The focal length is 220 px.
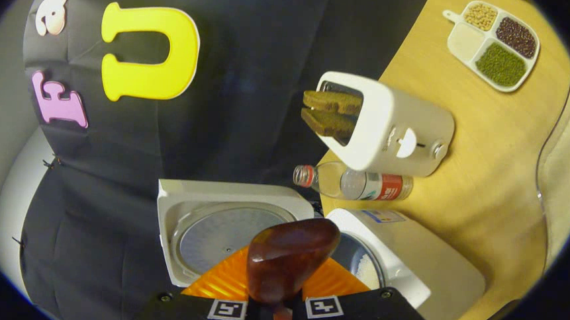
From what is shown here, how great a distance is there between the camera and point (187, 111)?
534 millimetres

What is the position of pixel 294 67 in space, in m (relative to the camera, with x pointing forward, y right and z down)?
(0.458, 0.024, -0.244)

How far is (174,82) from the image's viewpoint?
1.483ft

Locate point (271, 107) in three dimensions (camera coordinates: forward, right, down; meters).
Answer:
(0.544, -0.035, -0.156)

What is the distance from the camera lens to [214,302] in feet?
0.214

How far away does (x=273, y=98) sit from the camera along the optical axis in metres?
0.524

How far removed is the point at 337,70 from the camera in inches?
18.23

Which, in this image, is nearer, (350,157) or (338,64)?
(350,157)

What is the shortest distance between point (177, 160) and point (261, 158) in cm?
28.4

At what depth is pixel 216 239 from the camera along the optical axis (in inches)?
10.77

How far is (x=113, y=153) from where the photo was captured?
613 mm

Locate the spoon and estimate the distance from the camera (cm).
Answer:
(285, 260), 6.7 cm

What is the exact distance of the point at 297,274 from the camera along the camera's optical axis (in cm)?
7.0

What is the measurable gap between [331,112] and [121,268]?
4.378ft

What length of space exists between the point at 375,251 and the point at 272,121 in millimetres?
460

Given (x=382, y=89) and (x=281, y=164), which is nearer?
(x=382, y=89)

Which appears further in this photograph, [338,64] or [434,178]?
[338,64]

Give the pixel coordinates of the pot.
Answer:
[361, 264]

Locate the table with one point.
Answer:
[483,174]

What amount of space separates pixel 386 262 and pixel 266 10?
532mm
